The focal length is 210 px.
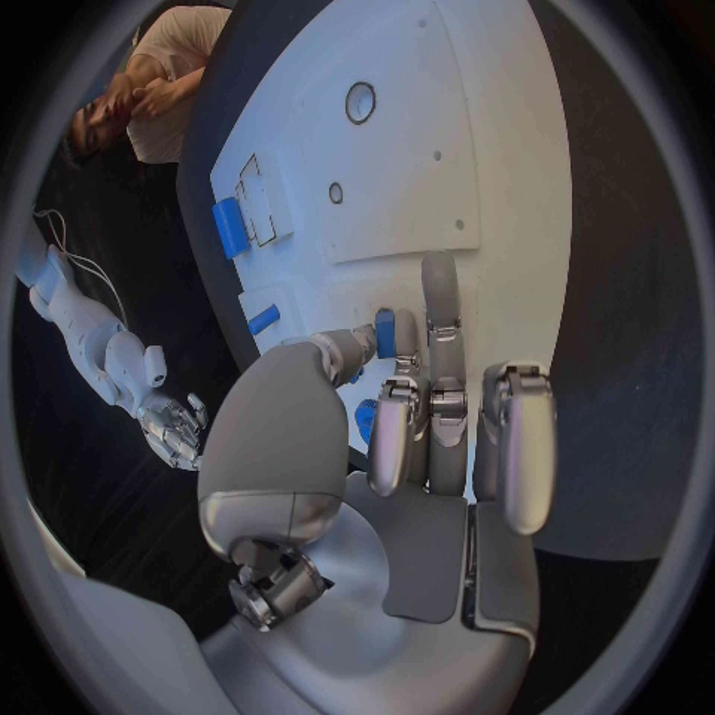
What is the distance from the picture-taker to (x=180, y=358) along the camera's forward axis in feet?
2.282

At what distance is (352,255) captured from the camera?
13.8cm

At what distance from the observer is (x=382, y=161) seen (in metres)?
0.096

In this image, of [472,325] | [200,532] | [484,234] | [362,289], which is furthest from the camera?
[200,532]

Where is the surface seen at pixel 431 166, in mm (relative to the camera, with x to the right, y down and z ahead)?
(37, -80, 84)

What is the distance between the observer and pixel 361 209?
118 mm

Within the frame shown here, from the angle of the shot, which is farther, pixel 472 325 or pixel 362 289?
pixel 362 289

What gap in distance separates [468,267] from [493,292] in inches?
0.74

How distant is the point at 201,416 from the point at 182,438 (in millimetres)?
51

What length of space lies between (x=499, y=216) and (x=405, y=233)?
5.3 cm

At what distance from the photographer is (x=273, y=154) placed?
0.441 ft

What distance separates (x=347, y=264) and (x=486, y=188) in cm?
10.4

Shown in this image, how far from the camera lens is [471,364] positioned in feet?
0.420

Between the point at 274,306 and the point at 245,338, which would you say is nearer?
the point at 274,306

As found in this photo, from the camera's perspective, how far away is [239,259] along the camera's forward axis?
0.803ft

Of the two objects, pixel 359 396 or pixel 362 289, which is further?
pixel 359 396

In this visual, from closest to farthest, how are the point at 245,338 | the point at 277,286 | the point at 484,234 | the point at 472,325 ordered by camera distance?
the point at 484,234
the point at 472,325
the point at 277,286
the point at 245,338

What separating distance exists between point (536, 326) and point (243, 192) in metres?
0.263

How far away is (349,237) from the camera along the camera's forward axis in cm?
13.2

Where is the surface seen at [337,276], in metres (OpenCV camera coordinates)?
(-0.019, -0.054, 0.162)

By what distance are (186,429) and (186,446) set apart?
0.028 metres

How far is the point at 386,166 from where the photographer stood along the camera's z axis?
0.096 metres

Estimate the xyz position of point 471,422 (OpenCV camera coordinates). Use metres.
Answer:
(0.090, 0.041, 0.148)
